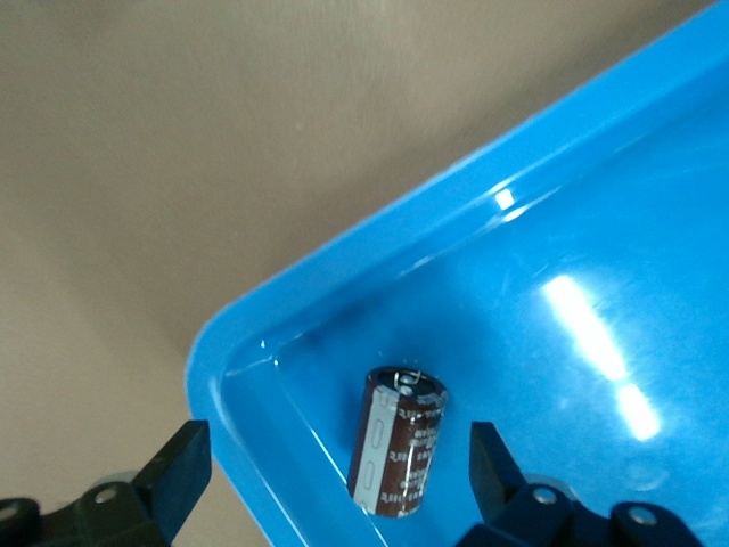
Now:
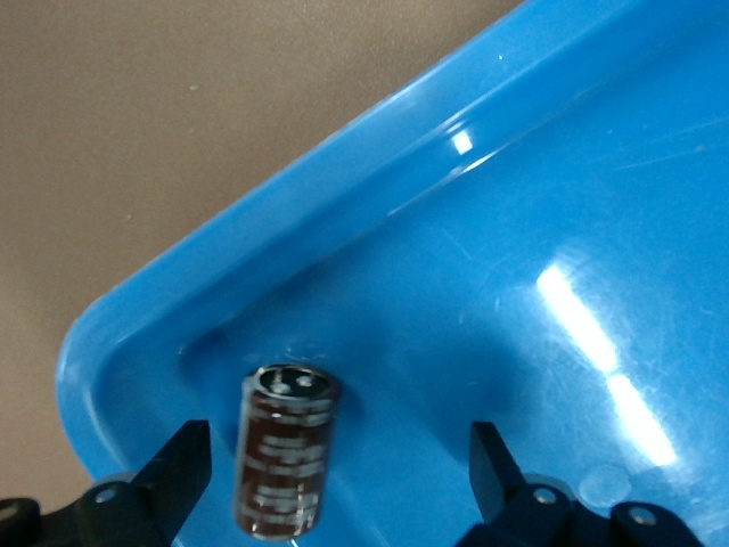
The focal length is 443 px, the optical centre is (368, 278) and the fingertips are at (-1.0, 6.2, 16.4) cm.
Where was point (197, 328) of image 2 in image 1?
[294, 332]
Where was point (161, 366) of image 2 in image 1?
[264, 364]
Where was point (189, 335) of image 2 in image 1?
[286, 338]
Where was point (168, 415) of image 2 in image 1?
[270, 405]
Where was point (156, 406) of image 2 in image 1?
[262, 396]
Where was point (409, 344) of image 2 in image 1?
[468, 349]
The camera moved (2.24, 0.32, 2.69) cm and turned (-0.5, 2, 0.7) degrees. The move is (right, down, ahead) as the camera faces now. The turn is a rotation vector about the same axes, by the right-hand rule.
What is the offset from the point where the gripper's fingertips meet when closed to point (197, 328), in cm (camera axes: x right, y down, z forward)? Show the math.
In image 1: (294, 332)
Lens distortion: small
Without the rotation = (294, 332) rotated by (0.5, -2, -0.7) degrees = (279, 329)
Shift in x = 279 - 197 = 82 px
Pixels from centre = 279 - 368 = -89 px
Depth = (focal length × move right - pixels from centre × move ahead) / shift = (443 × 2.24 - (-89) × 2.69) / 82 = (992.32 - (-239.41)) / 82 = 1231.73 / 82 = 15.0 cm
Right of the camera = (x - centre x) × depth / focal length = (197 - 368) × 15.0 / 443 = -5.8 cm
Down from the camera = (y - centre y) × depth / focal length = (328 - 278) × 15.0 / 443 = 1.7 cm
Offset = (right, down, depth) - fingertips = (-5.8, 1.7, 15.0) - (-1.0, 6.2, 16.4) = (-4.8, -4.5, -1.4) cm
Between the fingers? no
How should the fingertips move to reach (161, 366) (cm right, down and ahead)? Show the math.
In image 1: (264, 364)
Lens distortion: small
Without the rotation = (264, 364) rotated by (0.5, -2, -0.7) degrees = (249, 362)
Shift in x = 249 - 161 = 88 px
Pixels from centre = 249 - 368 = -119 px
Depth = (focal length × move right - pixels from centre × move ahead) / shift = (443 × 2.24 - (-119) × 2.69) / 88 = (992.32 - (-320.11)) / 88 = 1312.43 / 88 = 14.9 cm
Right of the camera = (x - centre x) × depth / focal length = (161 - 368) × 14.9 / 443 = -7.0 cm
Down from the camera = (y - centre y) × depth / focal length = (366 - 278) × 14.9 / 443 = 3.0 cm
Offset = (right, down, depth) - fingertips = (-7.0, 3.0, 14.9) - (-1.0, 6.2, 16.4) = (-6.0, -3.2, -1.5) cm
Between the fingers? no
